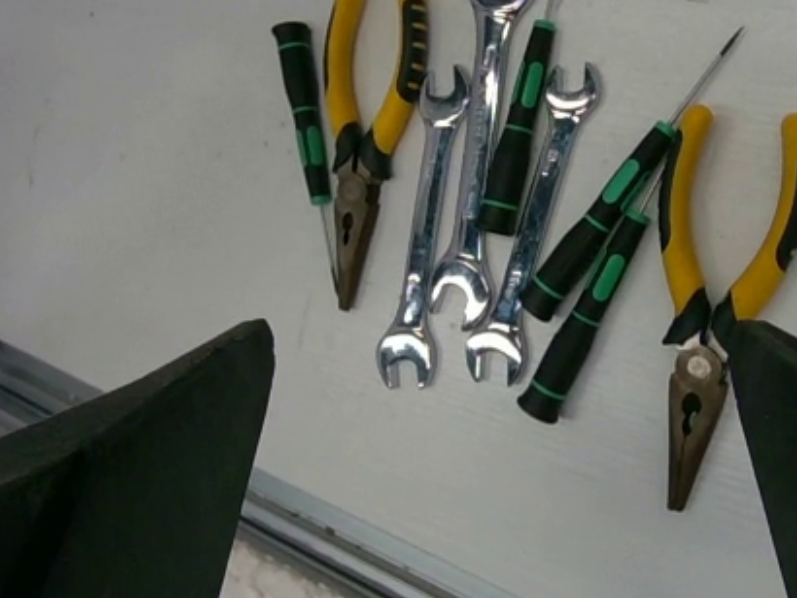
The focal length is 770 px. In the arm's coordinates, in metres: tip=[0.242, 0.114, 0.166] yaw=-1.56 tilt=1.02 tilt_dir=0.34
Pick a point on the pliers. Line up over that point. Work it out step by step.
Pliers: pixel (702, 327)
Spot straight below the gripper: (705, 316)
Error right in the image ≈ -0.002 m
Error up in the image ≈ -0.004 m
Image right, in the arm's axes = (cos(yaw), sin(yaw)) = (cos(-1.56), sin(-1.56)) = (0.011, -1.000)
Image up, in the arm's axes = (-sin(yaw), cos(yaw)) = (1.000, 0.011)
Move = error right × image right + error up × image up = -0.002 × (0.011, -1.000) + (-0.004) × (1.000, 0.011) = (-0.004, 0.002) m
Goal = tip + move = (0.242, 0.114) + (-0.004, 0.002) = (0.238, 0.116) m
Distance to move = √((-0.004)² + 0.002²) = 0.004 m
Lined up before the move (within 0.02 m)? 0.004 < 0.02, so yes
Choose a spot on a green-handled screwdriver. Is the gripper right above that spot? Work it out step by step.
Green-handled screwdriver: pixel (292, 35)
Spot straight below the gripper: (705, 316)
Error right in the image ≈ -0.209 m
Error up in the image ≈ 0.148 m
Image right, in the arm's axes = (cos(yaw), sin(yaw)) = (cos(-1.56), sin(-1.56)) = (0.011, -1.000)
Image up, in the arm's axes = (-sin(yaw), cos(yaw)) = (1.000, 0.011)
Move = error right × image right + error up × image up = -0.209 × (0.011, -1.000) + 0.148 × (1.000, 0.011) = (0.146, 0.211) m
Goal = tip + move = (0.242, 0.114) + (0.146, 0.211) = (0.388, 0.325) m
Distance to move = √(0.146² + 0.211²) = 0.257 m
Lined up (within 0.02 m)? 0.257 ≥ 0.02, so no
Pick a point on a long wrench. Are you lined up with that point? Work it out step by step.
Long wrench: pixel (500, 0)
Spot straight below the gripper: (705, 316)
Error right in the image ≈ -0.090 m
Error up in the image ≈ 0.147 m
Image right, in the arm's axes = (cos(yaw), sin(yaw)) = (cos(-1.56), sin(-1.56)) = (0.011, -1.000)
Image up, in the arm's axes = (-sin(yaw), cos(yaw)) = (1.000, 0.011)
Move = error right × image right + error up × image up = -0.090 × (0.011, -1.000) + 0.147 × (1.000, 0.011) = (0.146, 0.092) m
Goal = tip + move = (0.242, 0.114) + (0.146, 0.092) = (0.388, 0.206) m
Distance to move = √(0.146² + 0.092²) = 0.173 m
Lined up (within 0.02 m)? 0.173 ≥ 0.02, so no
